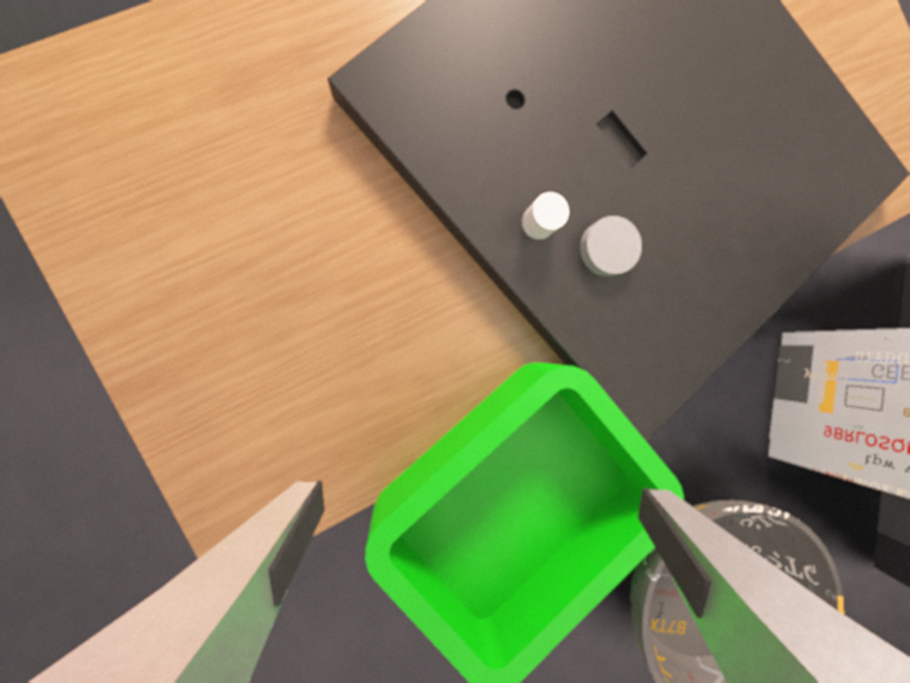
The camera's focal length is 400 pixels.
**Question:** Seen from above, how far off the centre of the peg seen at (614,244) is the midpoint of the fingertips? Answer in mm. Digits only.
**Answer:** 106

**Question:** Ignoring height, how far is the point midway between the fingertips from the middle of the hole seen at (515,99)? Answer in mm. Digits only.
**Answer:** 148

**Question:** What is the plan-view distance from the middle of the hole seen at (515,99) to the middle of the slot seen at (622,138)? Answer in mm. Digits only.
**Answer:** 48

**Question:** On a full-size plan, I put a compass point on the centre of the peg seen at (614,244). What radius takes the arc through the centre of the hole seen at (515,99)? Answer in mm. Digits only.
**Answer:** 72

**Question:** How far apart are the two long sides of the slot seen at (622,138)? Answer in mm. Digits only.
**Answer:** 10

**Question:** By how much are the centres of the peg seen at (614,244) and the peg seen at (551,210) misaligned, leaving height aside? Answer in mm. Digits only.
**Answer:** 31

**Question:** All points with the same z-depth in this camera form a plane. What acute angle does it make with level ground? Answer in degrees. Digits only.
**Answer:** 7

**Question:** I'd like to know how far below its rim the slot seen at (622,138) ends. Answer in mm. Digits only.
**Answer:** 4

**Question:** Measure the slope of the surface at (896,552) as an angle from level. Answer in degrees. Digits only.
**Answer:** 74

